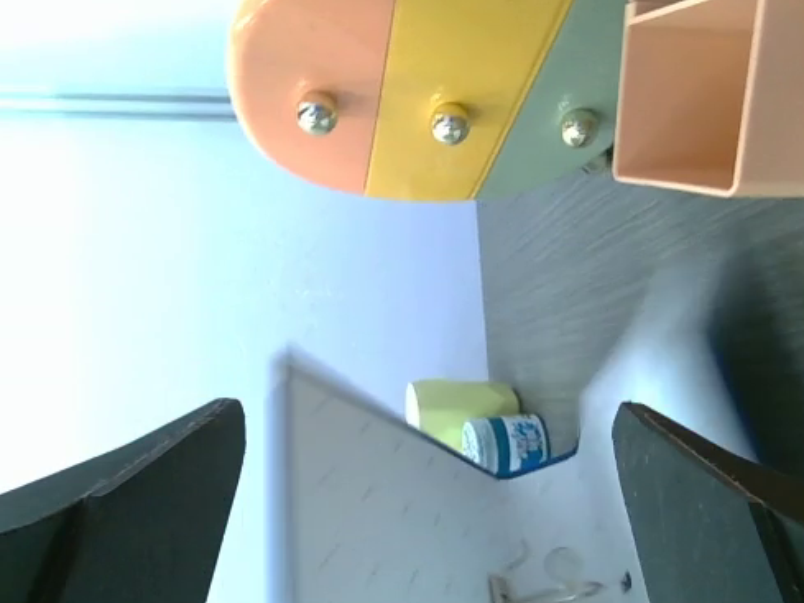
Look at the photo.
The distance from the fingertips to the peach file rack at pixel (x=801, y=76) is 0.149 metres.
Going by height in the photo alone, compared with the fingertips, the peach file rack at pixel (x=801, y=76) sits higher.
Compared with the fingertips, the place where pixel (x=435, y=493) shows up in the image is lower.
